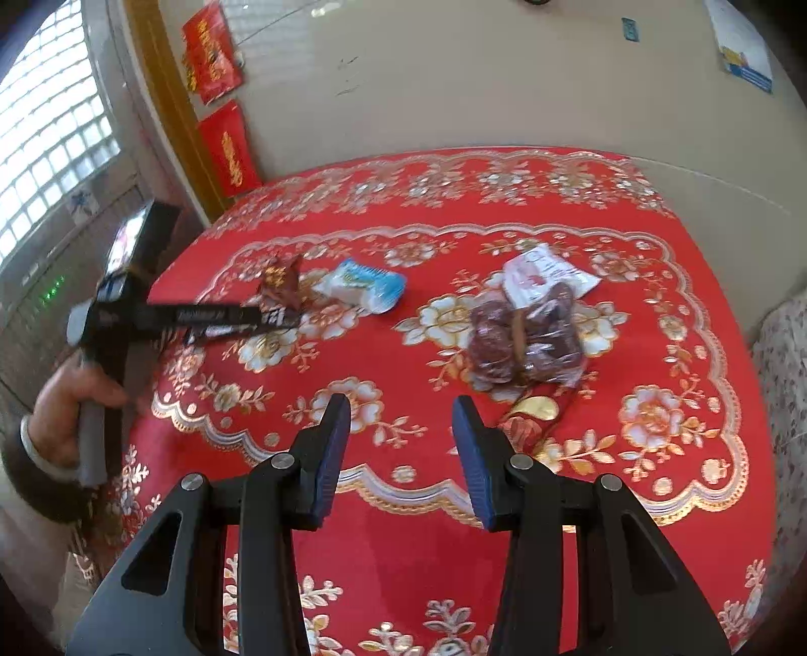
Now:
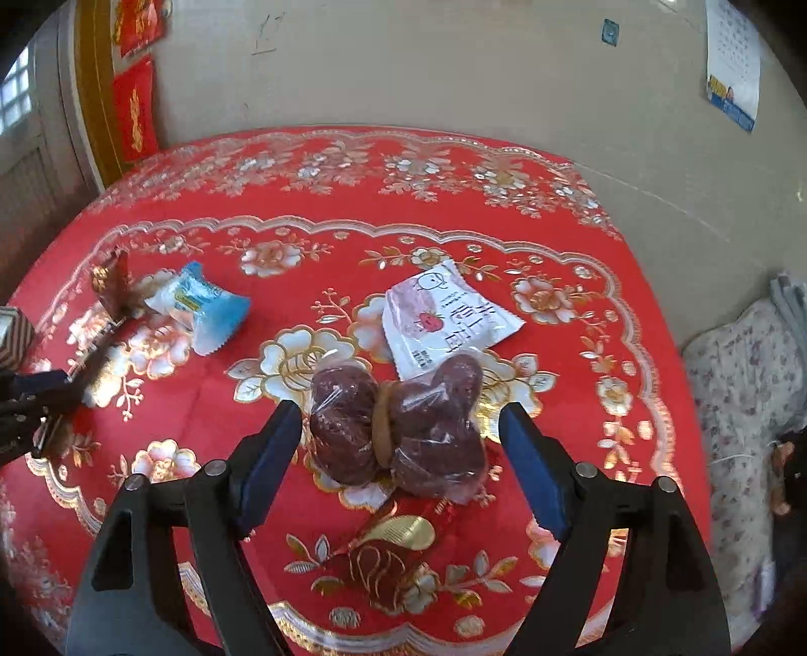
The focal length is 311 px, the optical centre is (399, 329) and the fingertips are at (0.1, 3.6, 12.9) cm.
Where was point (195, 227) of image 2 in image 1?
[334, 238]
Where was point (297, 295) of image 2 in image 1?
[438, 276]
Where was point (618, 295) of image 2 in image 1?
[672, 259]
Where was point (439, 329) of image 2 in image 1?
[544, 283]
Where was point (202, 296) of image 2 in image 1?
[370, 276]
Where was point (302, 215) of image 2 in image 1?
[426, 223]
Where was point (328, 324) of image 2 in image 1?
[466, 292]
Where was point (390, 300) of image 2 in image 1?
[509, 268]
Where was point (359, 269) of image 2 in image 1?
[480, 256]
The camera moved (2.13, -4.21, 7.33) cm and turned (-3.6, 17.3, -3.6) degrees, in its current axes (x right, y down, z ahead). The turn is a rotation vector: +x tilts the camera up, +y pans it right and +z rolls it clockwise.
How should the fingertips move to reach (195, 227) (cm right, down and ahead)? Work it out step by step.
Match in image 1: (334, 238)
Lens distortion: too large to triangulate
Estimated depth ≈ 23.9 cm
Right of the camera ≈ -19.6 cm
Down from the camera ≈ -9.8 cm
From the fingertips = (right, down, depth) - fingertips = (-19.6, -9.8, 23.9) - (0.1, 3.6, 12.9) = (-19.7, -13.4, 11.0) cm
Would closing now pinch that exact spot? no
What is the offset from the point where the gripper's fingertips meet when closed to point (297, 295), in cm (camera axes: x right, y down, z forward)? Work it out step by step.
Match in image 1: (438, 276)
Lens distortion: too large to triangulate
Estimated depth ≈ 18.9 cm
Right of the camera ≈ -6.5 cm
Down from the camera ≈ -2.1 cm
From the fingertips = (right, down, depth) - fingertips = (-6.5, -2.1, 18.9) - (0.1, 3.6, 12.9) = (-6.6, -5.7, 6.0) cm
Would closing now pinch that exact spot? no
